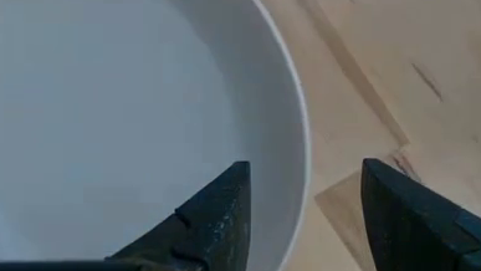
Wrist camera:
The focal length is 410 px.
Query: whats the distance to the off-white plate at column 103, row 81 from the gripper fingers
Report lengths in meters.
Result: Around 0.113 meters.
